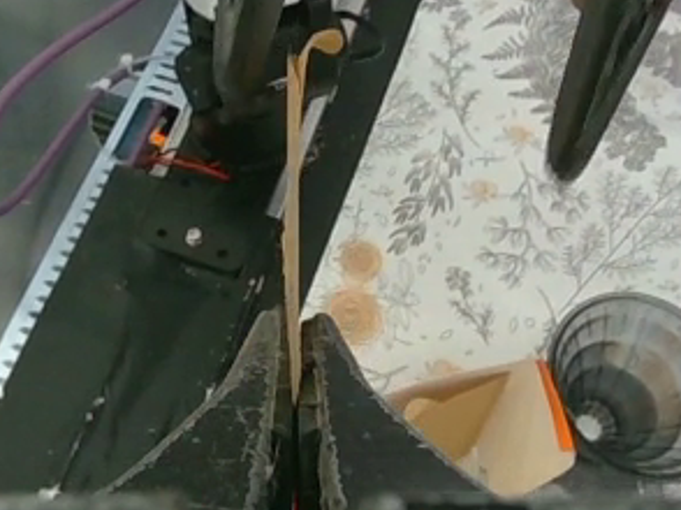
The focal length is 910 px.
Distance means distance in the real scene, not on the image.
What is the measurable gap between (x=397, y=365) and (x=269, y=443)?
47.5cm

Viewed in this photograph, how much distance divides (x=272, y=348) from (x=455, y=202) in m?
0.506

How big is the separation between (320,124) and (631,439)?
0.950ft

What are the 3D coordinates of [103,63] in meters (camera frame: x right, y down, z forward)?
(-0.168, -0.135, 0.631)

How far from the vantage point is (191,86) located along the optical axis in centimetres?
50.8

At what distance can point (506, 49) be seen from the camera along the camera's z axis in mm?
694

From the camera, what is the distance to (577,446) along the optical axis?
1.607 ft

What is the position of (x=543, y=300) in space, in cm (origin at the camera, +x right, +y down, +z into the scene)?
(13.2, 2.9, 59.8)

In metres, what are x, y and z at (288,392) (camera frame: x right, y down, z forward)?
(-0.006, 0.016, 0.109)

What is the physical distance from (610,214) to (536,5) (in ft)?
0.626

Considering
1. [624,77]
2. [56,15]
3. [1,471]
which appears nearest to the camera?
[624,77]

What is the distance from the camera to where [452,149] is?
2.112ft

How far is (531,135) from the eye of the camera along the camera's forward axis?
2.163 ft

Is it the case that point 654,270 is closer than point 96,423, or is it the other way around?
point 96,423

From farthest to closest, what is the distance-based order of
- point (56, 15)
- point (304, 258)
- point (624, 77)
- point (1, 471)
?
1. point (56, 15)
2. point (304, 258)
3. point (1, 471)
4. point (624, 77)

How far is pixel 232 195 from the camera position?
0.588 metres

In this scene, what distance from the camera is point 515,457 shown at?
1.446 ft

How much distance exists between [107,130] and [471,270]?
0.855 feet

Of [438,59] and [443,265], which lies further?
[438,59]

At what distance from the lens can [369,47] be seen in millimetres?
674

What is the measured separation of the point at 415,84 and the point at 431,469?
600 millimetres

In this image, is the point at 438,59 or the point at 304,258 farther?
the point at 438,59

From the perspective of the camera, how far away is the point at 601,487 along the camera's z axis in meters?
0.536
